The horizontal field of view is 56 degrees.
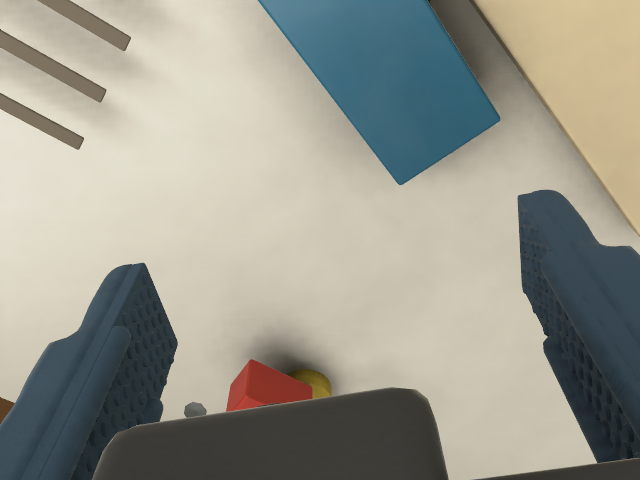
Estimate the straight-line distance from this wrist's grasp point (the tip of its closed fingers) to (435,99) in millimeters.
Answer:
159

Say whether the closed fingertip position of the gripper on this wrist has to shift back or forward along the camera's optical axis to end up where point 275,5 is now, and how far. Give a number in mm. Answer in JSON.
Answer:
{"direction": "forward", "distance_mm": 107}

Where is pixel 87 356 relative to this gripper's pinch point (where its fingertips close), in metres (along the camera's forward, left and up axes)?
(-0.033, 0.052, -0.015)

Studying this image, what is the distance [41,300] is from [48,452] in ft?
1.112

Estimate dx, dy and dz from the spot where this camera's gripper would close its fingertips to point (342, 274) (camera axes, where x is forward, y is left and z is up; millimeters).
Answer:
(241, -11, -14)

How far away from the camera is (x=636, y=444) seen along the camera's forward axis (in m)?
0.093

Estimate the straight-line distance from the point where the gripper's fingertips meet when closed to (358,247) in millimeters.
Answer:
232

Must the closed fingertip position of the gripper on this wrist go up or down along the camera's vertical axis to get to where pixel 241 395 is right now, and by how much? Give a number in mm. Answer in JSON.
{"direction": "down", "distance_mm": 90}

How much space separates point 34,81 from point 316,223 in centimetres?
18.0

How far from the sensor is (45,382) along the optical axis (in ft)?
0.389

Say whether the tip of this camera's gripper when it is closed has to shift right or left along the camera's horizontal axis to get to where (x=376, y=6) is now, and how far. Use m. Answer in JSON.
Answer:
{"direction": "right", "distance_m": 0.021}

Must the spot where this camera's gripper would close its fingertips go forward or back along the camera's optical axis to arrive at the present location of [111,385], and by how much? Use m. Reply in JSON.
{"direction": "back", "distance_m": 0.032}

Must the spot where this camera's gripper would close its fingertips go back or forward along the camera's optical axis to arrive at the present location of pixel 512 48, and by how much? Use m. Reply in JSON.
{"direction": "forward", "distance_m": 0.142}

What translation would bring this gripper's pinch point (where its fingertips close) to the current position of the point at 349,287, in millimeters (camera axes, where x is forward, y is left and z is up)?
(247, -16, -23)

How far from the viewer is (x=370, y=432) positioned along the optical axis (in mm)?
51

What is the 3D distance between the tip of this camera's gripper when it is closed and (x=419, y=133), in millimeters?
158

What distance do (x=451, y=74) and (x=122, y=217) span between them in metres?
0.218

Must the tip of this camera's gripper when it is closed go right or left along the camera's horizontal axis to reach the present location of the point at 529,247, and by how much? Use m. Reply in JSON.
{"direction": "right", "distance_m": 0.046}

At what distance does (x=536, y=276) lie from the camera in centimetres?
14.1

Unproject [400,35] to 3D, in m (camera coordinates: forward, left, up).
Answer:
(0.272, -0.036, 0.093)
